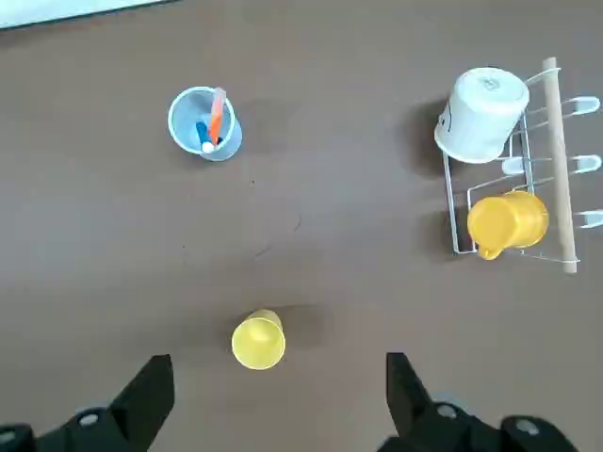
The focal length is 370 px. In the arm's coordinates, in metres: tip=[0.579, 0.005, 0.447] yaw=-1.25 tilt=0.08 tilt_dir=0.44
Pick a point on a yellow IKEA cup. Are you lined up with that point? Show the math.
Yellow IKEA cup: pixel (512, 220)
Going straight down, the gripper lands at: (301, 250)
Gap right in the image ≈ 0.251 m
Gap up in the image ≈ 0.049 m
Image right, in the arm's axes = (cos(yaw), sin(yaw)) = (cos(-1.25), sin(-1.25)) = (0.315, -0.949)
Image up, in the arm's axes = (-sin(yaw), cos(yaw)) = (0.949, 0.315)
Move = gap right · image right + gap up · image up = 0.251 · (0.315, -0.949) + 0.049 · (0.949, 0.315) = (0.126, -0.223) m
Goal = tip + move = (0.579, 0.005) + (0.126, -0.223) = (0.705, -0.218) m
Distance to move = √(0.126² + (-0.223)²) = 0.256 m
Lined up (within 0.02 m)? 0.256 ≥ 0.02, so no
